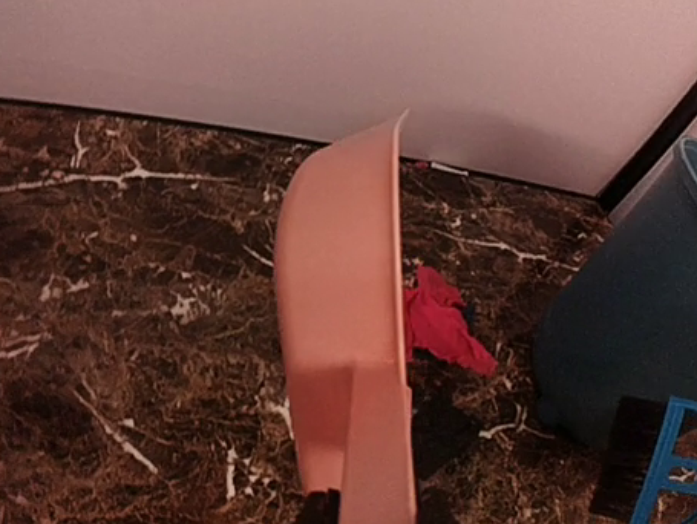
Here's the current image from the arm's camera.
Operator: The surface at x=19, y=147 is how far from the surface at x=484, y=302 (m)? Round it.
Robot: 0.52
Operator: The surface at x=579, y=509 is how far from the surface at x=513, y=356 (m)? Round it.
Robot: 0.18
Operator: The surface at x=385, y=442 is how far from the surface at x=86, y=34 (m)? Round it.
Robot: 0.55
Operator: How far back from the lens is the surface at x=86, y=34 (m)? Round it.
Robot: 0.47
